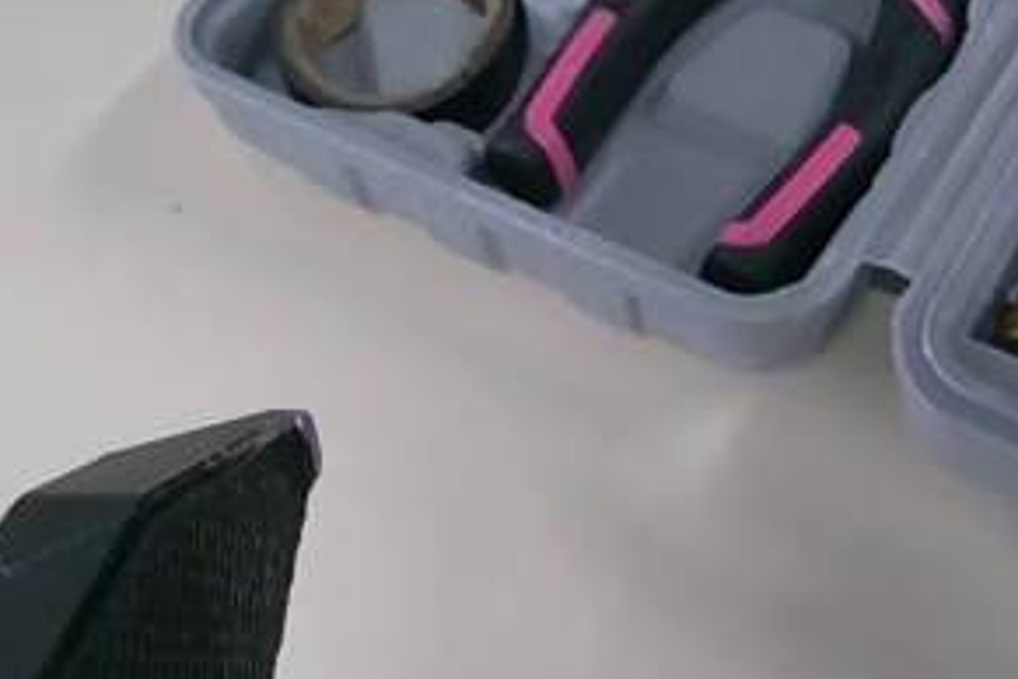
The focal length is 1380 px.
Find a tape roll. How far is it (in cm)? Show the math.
Position in the image: (327, 1)
Endpoints: (279, 6), (521, 41)
Span in the image = √((521 − 279)² + (41 − 6)²) = 245 px
Actual span ≈ 4.3 cm
Distance from the camera = focal length × actual span / span in the image = 1380 × 4.3 / 245 = 24.2 cm
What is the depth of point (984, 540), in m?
0.192
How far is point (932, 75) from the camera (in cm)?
22.1
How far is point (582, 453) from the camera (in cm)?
20.1
